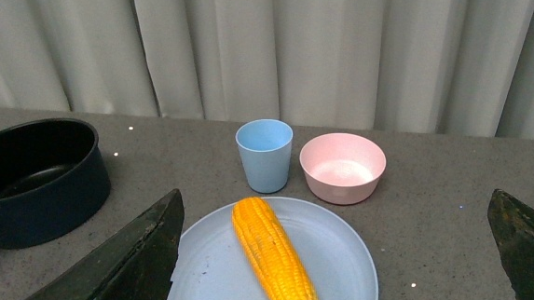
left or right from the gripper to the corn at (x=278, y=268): left
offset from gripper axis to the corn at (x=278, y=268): left: 29 mm, down: 240 mm
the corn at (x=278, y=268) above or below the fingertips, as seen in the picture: below
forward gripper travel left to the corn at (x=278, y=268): 161 mm
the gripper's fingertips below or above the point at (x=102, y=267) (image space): above
